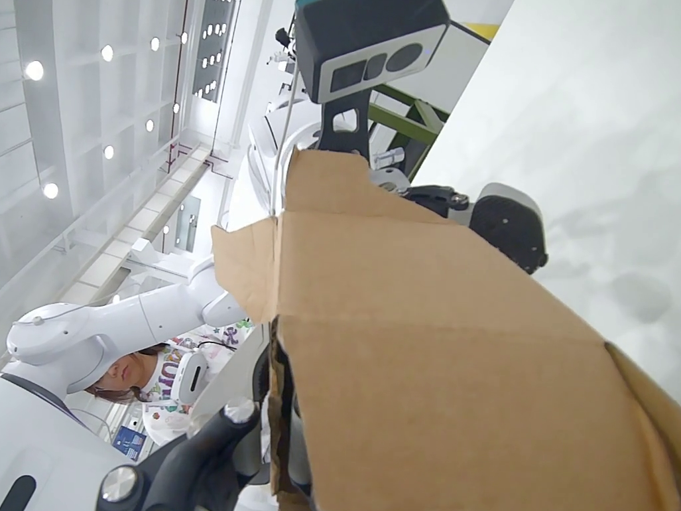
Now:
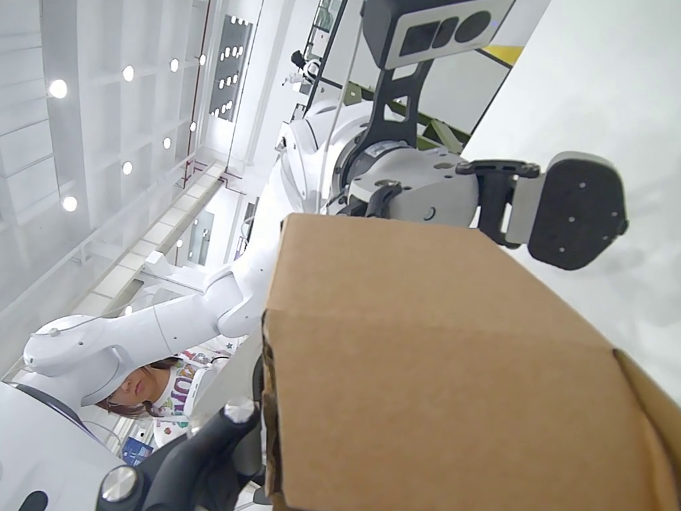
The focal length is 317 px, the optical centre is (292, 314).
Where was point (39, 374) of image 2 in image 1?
[23, 363]
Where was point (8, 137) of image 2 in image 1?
out of view
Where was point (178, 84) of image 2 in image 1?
[159, 64]
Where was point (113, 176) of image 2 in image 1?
[95, 161]
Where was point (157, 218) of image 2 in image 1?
[142, 203]
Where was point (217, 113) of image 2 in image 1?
[200, 94]
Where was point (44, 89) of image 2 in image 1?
[19, 71]
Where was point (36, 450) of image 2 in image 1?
[22, 436]
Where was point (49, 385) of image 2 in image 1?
[34, 374]
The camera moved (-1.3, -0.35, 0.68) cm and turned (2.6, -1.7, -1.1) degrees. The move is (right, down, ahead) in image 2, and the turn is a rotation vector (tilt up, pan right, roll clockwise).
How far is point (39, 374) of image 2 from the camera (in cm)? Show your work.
Same point in image 1: (23, 363)
Lens distortion: too large to triangulate
Depth ≈ 43.5 cm
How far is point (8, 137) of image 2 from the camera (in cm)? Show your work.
Same point in image 1: out of view, so can't triangulate
Depth ≈ 357.0 cm
